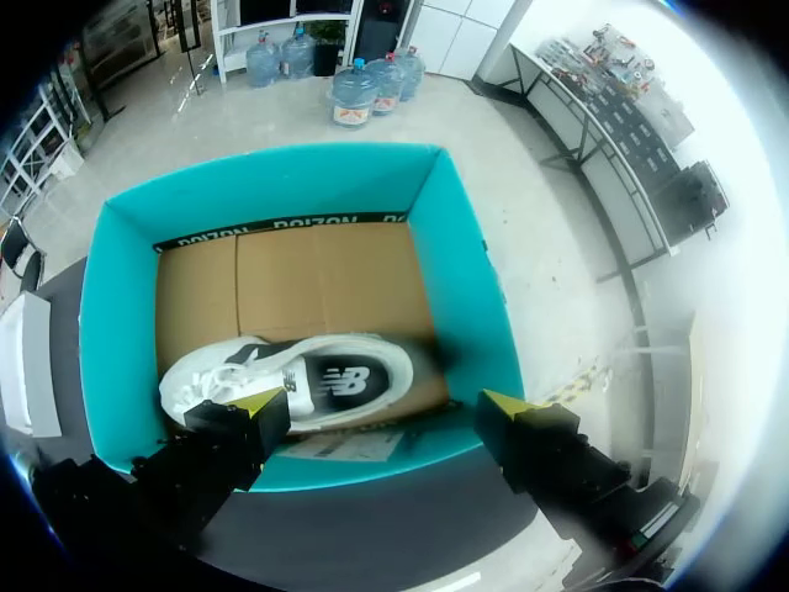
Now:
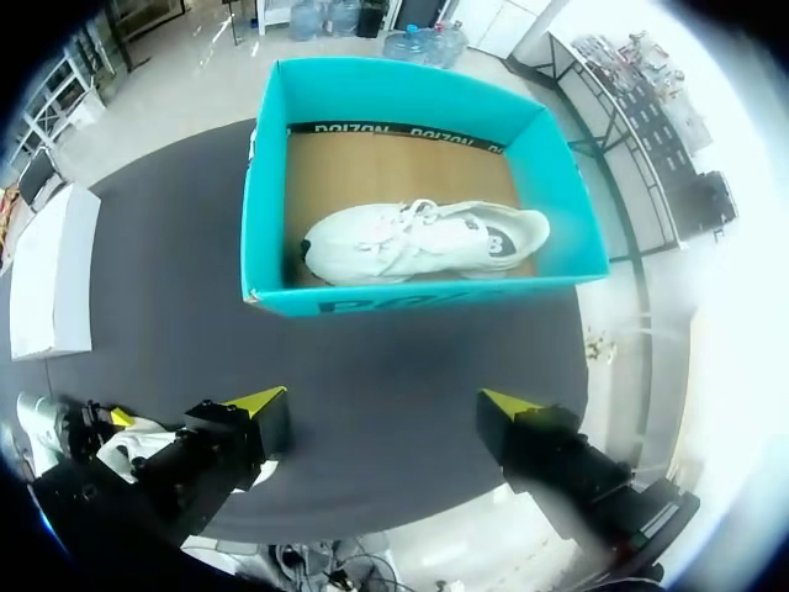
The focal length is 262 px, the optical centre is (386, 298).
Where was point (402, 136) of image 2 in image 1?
[267, 231]
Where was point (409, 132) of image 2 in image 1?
[273, 226]
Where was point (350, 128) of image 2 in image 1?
[210, 237]
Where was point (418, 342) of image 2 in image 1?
hidden
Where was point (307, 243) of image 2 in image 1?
[160, 394]
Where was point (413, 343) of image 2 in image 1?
hidden
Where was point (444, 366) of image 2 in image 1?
[323, 497]
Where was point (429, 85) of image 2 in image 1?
[256, 174]
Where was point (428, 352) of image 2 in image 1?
hidden
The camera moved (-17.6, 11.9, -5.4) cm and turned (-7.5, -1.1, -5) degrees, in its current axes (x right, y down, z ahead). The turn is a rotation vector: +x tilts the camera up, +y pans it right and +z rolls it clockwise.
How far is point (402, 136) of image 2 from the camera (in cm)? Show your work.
In image 1: (267, 231)
Lens distortion: too large to triangulate
Estimated depth ~ 37.3 cm
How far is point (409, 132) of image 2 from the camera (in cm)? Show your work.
In image 1: (273, 226)
Lens distortion: too large to triangulate
Estimated depth ~ 36.7 cm
